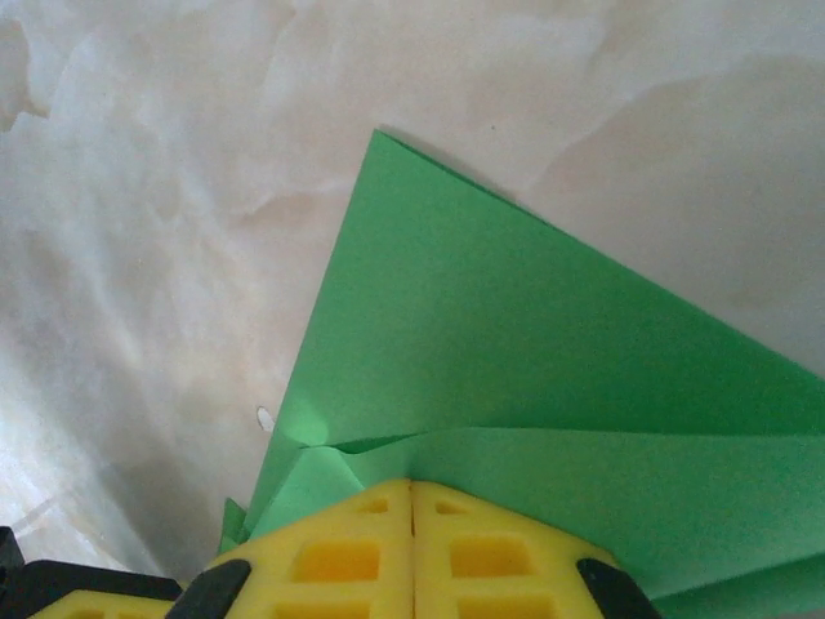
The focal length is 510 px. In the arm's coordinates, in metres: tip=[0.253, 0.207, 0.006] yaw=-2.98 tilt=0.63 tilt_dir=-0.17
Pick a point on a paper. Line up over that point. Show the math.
Paper: at (485, 357)
Where the gripper would land: (416, 506)
Gap right in the picture ≈ 0.013 m
Gap up in the picture ≈ 0.032 m
Picture right, in the arm's axes = (cos(yaw), sin(yaw)) = (cos(-2.98), sin(-2.98)) = (-0.987, -0.161)
Picture up, in the arm's axes = (-sin(yaw), cos(yaw)) = (0.161, -0.987)
Move = gap right · picture right + gap up · picture up = 0.013 · (-0.987, -0.161) + 0.032 · (0.161, -0.987) = (-0.008, -0.034) m
Target = tip + move = (0.253, 0.207) + (-0.008, -0.034) = (0.245, 0.173) m
Distance to move = √((-0.008)² + (-0.034)²) = 0.035 m
Lined up already (within 0.02 m)? 0.035 ≥ 0.02, so no
